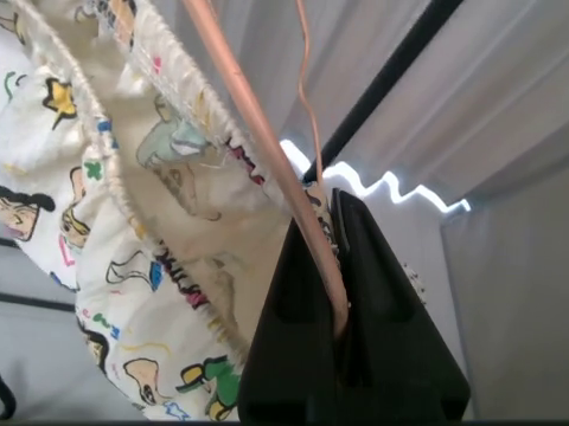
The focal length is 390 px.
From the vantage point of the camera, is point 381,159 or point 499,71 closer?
point 499,71

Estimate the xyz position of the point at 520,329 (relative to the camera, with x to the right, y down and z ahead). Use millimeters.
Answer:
(756, 373, 1199)

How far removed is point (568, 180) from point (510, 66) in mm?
414

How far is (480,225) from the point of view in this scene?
56.29 inches

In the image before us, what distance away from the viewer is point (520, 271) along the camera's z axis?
1.244 m

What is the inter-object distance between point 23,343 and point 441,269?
1373 mm

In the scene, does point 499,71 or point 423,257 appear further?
point 423,257

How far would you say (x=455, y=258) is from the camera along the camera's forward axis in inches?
58.85

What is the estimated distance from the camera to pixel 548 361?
1.103m

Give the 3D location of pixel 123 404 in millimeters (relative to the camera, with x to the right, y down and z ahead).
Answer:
(-397, 474, 955)

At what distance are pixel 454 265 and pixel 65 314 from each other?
4.362 feet

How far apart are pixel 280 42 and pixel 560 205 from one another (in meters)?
1.001

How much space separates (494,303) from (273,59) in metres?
1.094

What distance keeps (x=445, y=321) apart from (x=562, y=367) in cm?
39.4

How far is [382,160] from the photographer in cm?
153.2

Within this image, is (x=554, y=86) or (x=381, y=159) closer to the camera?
(x=554, y=86)

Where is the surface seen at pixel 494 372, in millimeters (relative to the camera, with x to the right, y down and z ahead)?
(694, 526, 1239)

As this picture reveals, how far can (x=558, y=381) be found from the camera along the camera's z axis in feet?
3.493

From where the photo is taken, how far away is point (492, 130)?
1.304 meters

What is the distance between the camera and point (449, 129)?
1.331 m

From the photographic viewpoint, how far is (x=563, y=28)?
0.955m
